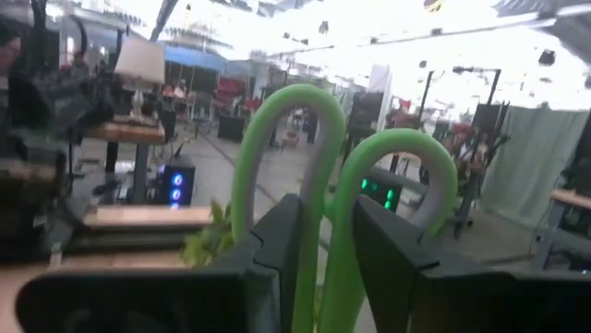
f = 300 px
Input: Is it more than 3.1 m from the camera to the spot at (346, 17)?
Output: Yes
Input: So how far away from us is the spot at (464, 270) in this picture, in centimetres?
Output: 6.0 cm
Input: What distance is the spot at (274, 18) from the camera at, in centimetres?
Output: 470.1 cm
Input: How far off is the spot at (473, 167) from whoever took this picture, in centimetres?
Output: 344.1 cm
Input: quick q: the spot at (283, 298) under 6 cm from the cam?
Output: No
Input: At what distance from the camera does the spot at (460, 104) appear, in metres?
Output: 3.942 m
